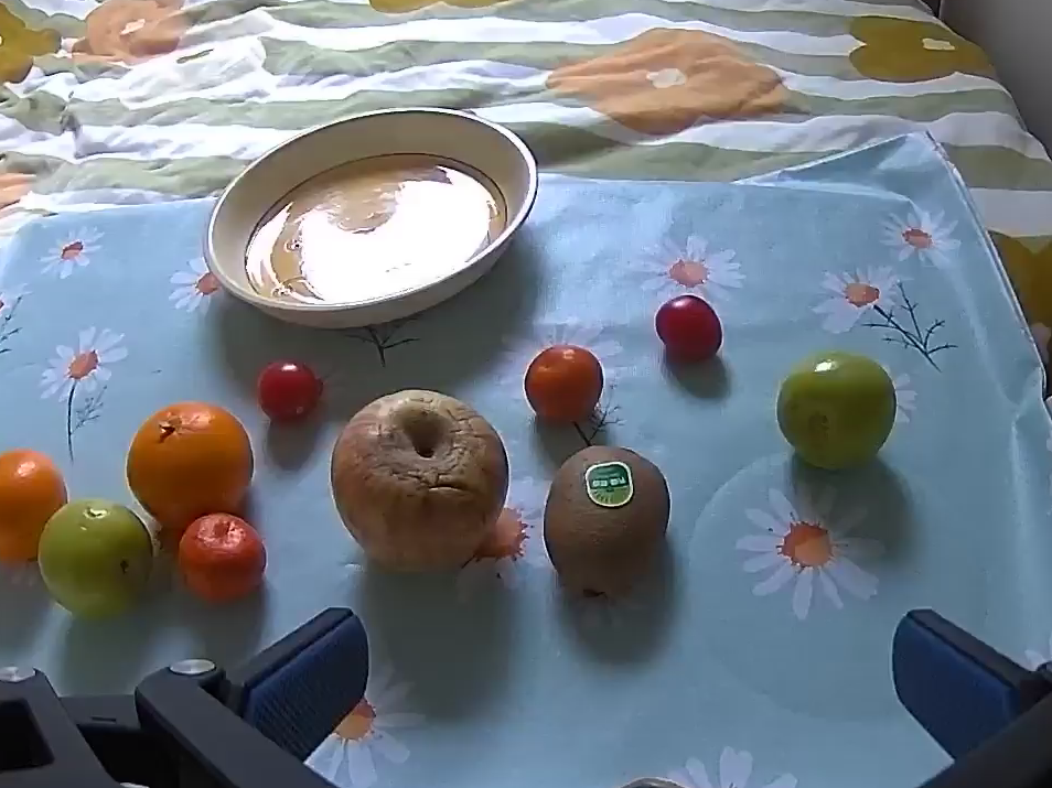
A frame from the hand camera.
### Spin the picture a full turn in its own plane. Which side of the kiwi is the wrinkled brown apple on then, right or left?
left

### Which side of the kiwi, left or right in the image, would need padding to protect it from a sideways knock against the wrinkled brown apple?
left

